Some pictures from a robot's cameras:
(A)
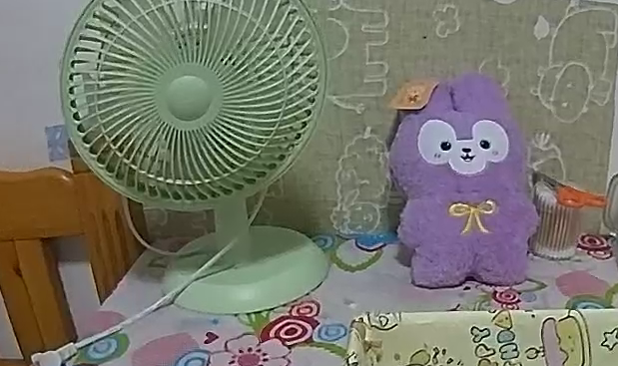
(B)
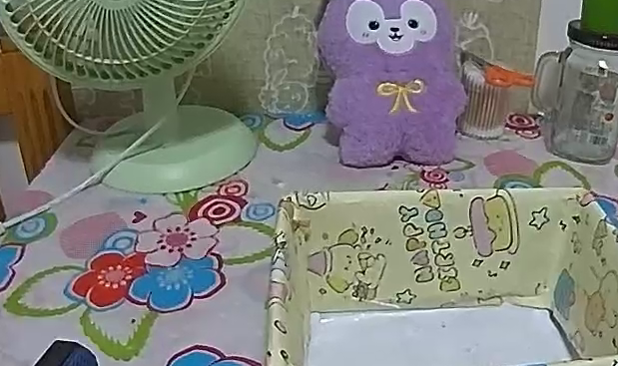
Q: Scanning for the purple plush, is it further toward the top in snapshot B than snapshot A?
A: yes
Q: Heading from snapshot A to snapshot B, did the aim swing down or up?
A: down
